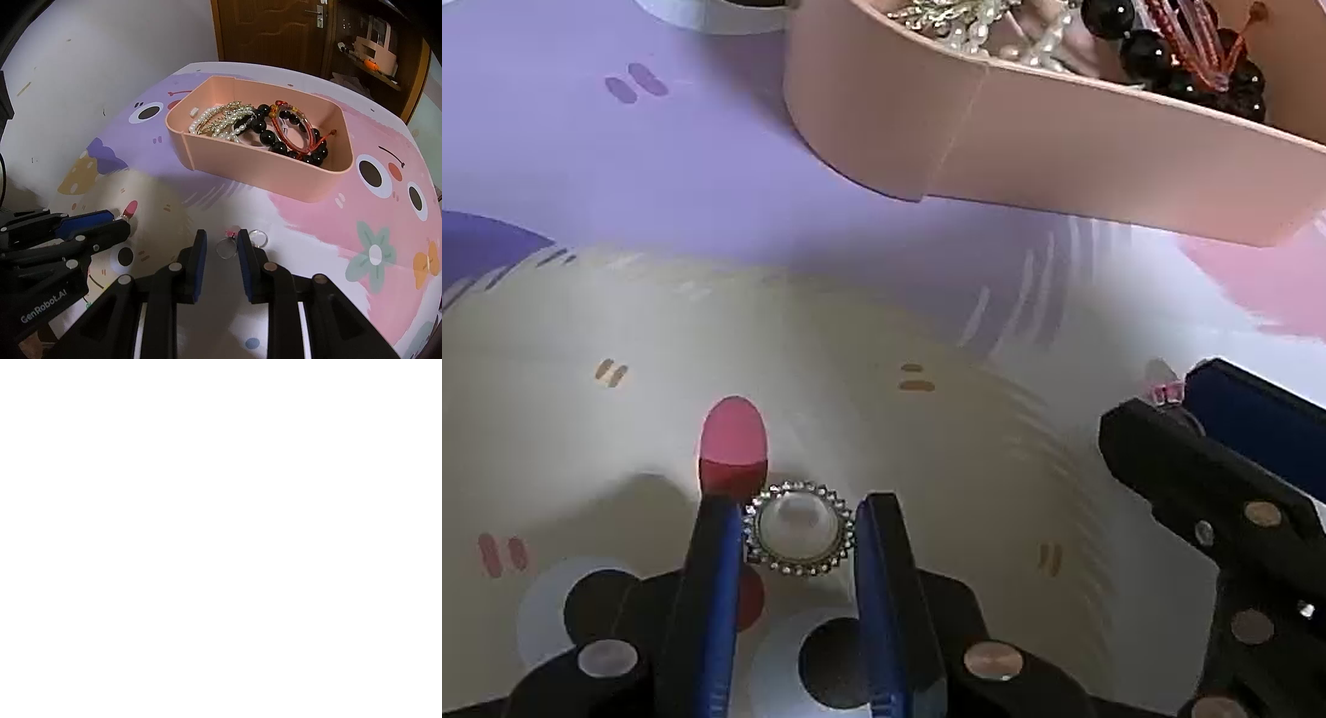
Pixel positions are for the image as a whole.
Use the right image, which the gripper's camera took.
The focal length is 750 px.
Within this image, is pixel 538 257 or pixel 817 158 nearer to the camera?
pixel 538 257

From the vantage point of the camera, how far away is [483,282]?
14.6 centimetres

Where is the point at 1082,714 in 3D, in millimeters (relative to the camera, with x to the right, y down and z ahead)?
(23, 39, 74)

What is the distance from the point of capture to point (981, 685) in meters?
0.079

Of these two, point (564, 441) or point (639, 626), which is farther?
point (564, 441)

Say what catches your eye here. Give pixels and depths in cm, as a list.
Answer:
- pearl brooch (796, 532): 13.1 cm

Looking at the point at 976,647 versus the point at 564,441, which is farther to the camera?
the point at 564,441

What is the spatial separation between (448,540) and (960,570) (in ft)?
0.338

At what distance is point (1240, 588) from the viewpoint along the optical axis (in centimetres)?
10.6

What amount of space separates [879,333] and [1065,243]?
0.193ft

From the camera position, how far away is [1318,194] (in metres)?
0.183

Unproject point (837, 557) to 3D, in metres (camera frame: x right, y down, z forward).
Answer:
(-0.008, 0.036, 0.131)

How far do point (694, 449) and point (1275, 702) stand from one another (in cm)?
11.4

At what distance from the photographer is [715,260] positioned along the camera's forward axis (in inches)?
6.39

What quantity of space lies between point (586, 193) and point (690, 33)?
0.061 metres

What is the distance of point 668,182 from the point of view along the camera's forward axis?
168mm

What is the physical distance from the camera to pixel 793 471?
0.486ft

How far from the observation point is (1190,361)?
184mm
